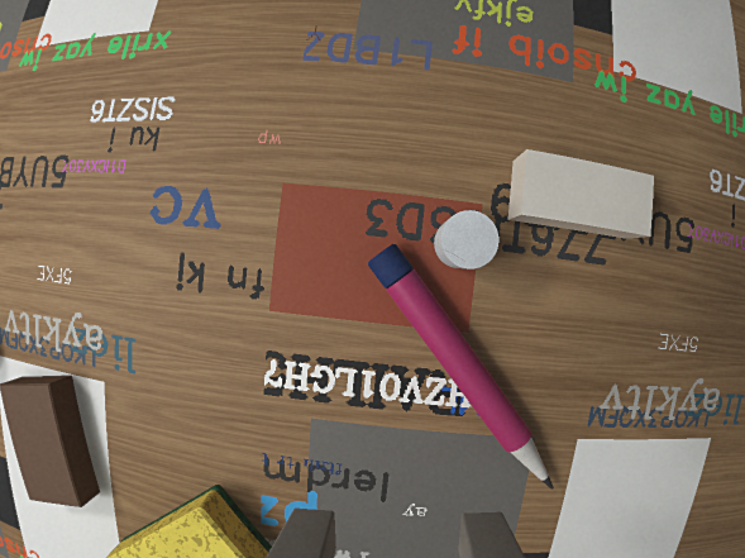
Tell me how far into the scene the block at (581, 195) sits, measured from the camera. I need it in cm. Digits only.

19.3

Tell me how far into the scene the cylinder at (467, 241) sits, measured from the camera. I need it in cm. Digits only.

18.6

Tell me how far into the scene the sponge at (191, 551) sits, measured from the camera. I need it in cm. Digits only.

19.4

Tell me how far into the scene the block at (49, 439) sits, measured from the camera. I need it in cm. Digits only.

19.4

Tell me how far into the scene the marker at (457, 357) sits, measured from the camera. I need it in cm. Digits only.

20.4

Tell me how far into the scene the spot at (485, 24) sits, measured from the camera. I need it in cm. Digits only.

21.0

Sighting down the gripper, is the marker at (457, 357) within 1 cm of that line? Answer yes or no.

No

